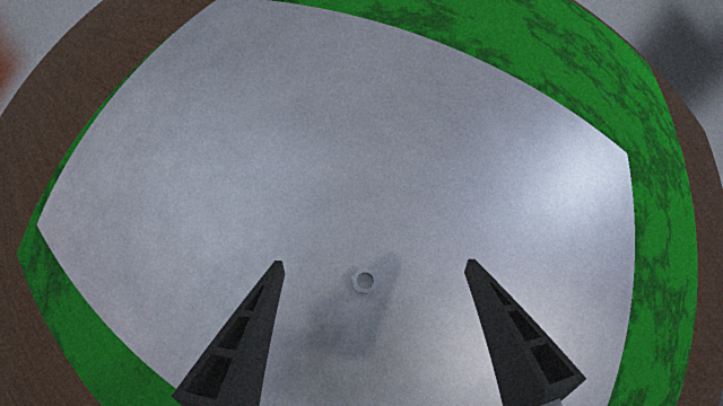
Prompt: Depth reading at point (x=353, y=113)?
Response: Roughly 233 mm.

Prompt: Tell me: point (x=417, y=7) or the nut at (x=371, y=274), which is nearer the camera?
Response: The nut at (x=371, y=274).

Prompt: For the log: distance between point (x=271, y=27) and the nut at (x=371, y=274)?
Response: Roughly 306 mm.

